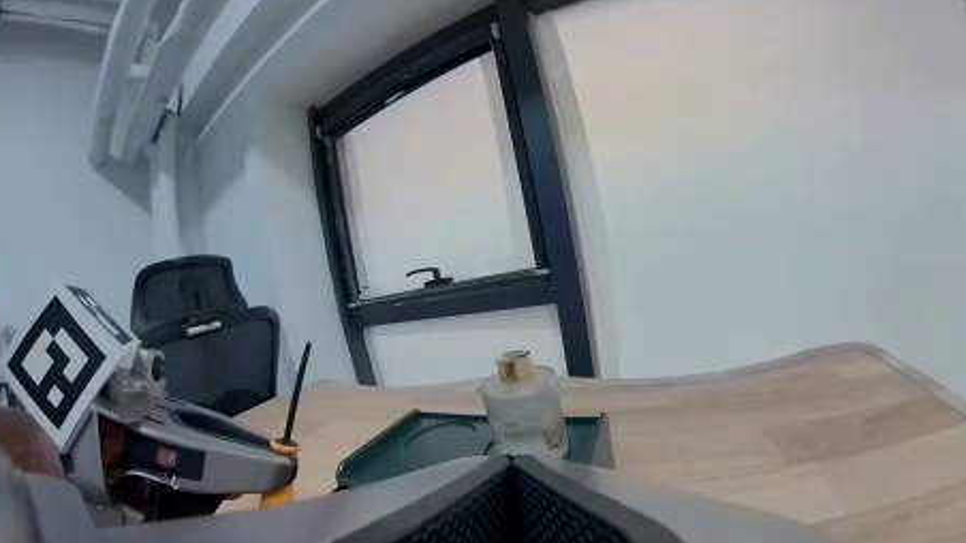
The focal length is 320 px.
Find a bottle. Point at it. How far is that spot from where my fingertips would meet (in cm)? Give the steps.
Where the fingertips would meet: at (499, 445), depth ≈ 10.7 cm
Bottle: at (520, 396), depth ≈ 24.4 cm
Forward = object depth - fingertip depth = 24.4 - 10.7 = 13.7 cm
Right of the fingertips ≈ 0.8 cm
Down from the fingertips ≈ 2.7 cm
Straight-line distance = sqrt(forward^2 + right^2 + down^2) = sqrt(13.7^2 + 0.8^2 + 2.7^2) = 14.0 cm
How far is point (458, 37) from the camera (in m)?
0.824
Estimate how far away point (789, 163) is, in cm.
64.5
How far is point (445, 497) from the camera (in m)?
0.080
